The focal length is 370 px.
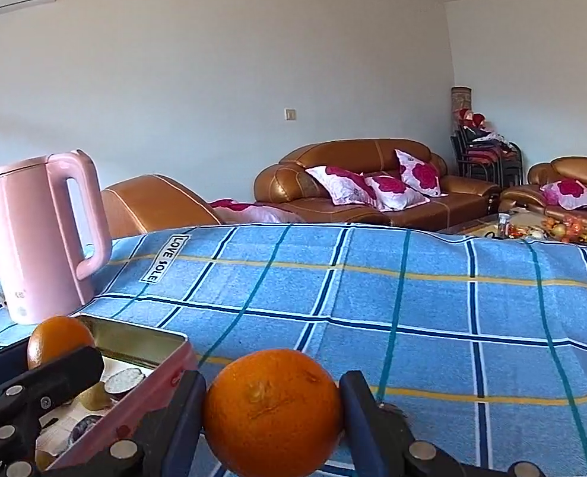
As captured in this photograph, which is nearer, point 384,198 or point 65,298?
point 65,298

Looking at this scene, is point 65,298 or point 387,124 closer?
point 65,298

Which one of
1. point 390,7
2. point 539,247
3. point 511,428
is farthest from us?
point 390,7

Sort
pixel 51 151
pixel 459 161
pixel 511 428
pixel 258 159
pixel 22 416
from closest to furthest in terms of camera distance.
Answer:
1. pixel 22 416
2. pixel 511 428
3. pixel 51 151
4. pixel 258 159
5. pixel 459 161

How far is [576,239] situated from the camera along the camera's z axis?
1439 mm

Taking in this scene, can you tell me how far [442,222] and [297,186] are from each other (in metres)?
1.09

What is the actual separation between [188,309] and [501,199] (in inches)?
130.64

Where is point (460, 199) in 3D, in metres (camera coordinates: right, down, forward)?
(1.402, -0.357, 2.842)

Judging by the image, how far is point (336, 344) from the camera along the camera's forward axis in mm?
306

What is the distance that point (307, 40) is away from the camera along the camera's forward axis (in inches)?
109.16

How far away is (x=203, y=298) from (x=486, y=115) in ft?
14.46

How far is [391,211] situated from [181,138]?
149.3 centimetres

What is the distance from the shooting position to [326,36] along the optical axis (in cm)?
286.9

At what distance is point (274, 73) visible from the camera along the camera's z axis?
8.712 feet

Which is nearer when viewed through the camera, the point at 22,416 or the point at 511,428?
the point at 22,416

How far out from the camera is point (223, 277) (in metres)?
0.43

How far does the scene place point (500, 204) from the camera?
293.0cm

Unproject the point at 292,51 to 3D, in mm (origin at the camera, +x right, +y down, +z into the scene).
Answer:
(12, -1541, 2709)

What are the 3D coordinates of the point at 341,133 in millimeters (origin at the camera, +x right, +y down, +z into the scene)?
(429, -937, 3122)

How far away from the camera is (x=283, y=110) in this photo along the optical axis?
2760 mm

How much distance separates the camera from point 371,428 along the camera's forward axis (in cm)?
8.1

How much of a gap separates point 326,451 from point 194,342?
0.26 m

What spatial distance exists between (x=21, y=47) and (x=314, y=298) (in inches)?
97.42
